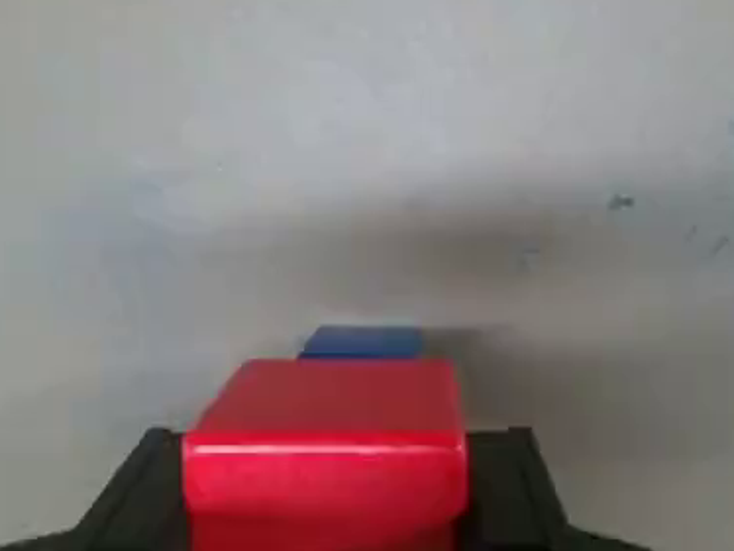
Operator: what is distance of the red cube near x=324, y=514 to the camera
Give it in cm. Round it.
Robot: approximately 13 centimetres
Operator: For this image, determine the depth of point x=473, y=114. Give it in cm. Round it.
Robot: approximately 22 centimetres
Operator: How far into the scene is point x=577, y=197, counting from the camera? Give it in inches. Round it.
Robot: approximately 9 inches
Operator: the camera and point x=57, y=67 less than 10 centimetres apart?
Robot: no
